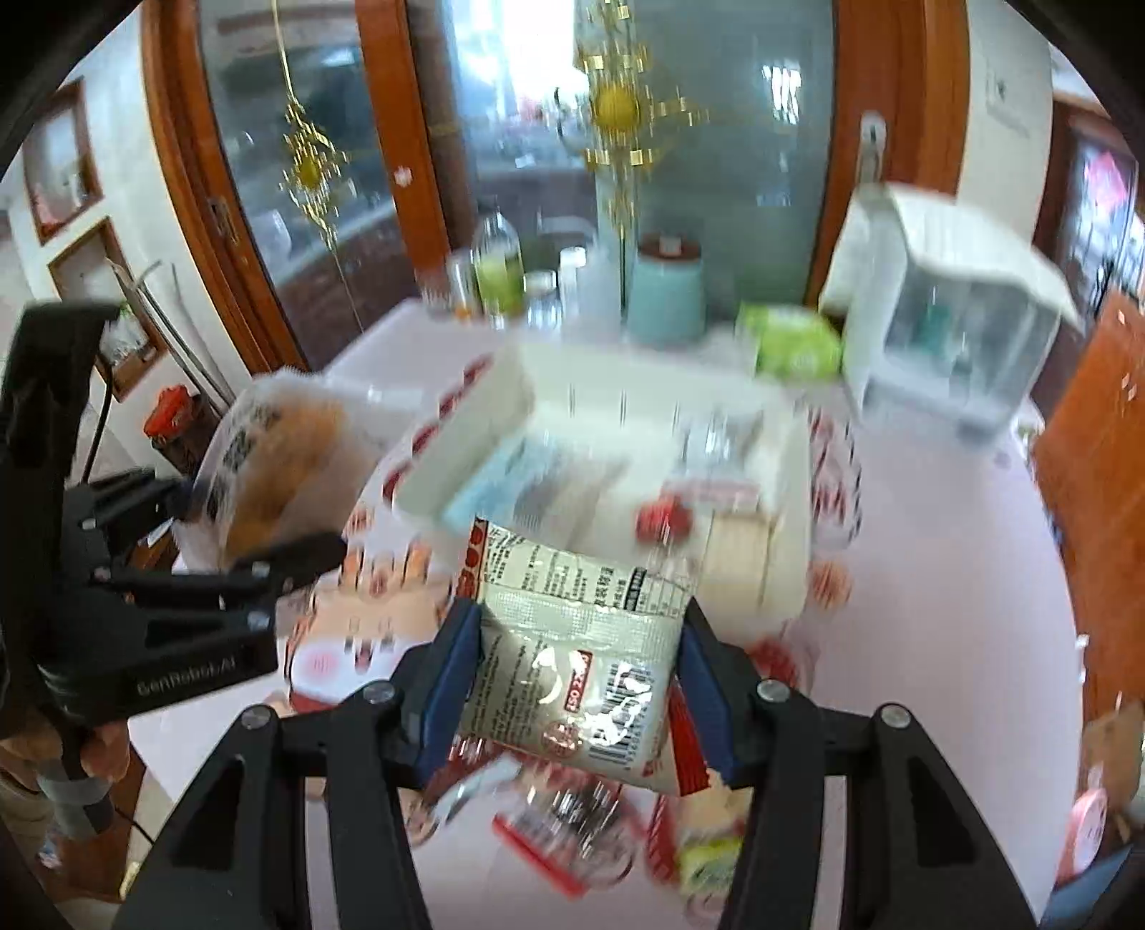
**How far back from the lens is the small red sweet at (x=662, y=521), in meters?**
~0.363m

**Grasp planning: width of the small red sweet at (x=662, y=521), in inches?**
~1.9in

